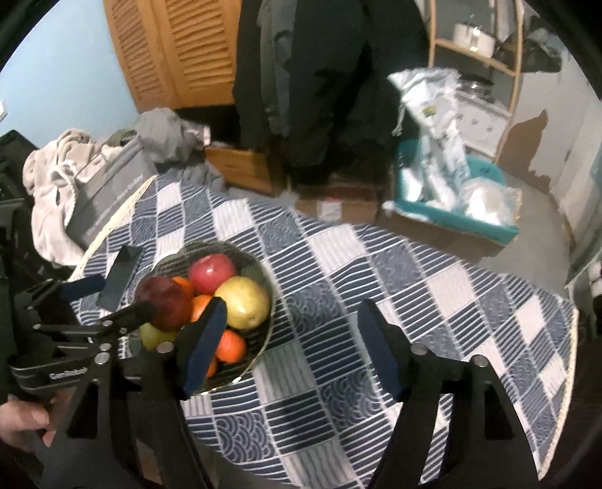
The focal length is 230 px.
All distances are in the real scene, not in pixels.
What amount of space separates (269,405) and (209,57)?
0.891 m

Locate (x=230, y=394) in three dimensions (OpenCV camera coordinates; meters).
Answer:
(-0.081, 0.201, 0.256)

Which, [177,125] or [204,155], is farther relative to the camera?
[204,155]

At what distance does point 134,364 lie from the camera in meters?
0.066

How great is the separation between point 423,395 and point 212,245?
0.369 m

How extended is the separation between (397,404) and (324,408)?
101 millimetres

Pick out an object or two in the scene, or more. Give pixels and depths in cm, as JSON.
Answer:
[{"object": "bowl", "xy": [260, 271], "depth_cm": 32.8}, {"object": "dark apple", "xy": [166, 305], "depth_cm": 23.6}]

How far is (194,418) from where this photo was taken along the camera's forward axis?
22.4cm

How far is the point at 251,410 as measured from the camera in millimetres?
236

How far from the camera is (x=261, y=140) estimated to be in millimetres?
629

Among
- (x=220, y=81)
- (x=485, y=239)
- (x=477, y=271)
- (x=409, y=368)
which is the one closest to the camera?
(x=409, y=368)

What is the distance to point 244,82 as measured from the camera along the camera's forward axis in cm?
51.3

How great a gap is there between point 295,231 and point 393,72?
1.419 feet

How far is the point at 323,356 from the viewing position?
0.266m

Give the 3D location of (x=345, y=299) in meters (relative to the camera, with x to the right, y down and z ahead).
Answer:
(0.074, 0.077, 0.305)

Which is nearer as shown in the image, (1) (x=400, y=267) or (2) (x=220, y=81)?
(1) (x=400, y=267)

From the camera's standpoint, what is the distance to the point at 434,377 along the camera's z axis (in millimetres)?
59

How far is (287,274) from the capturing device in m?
0.360
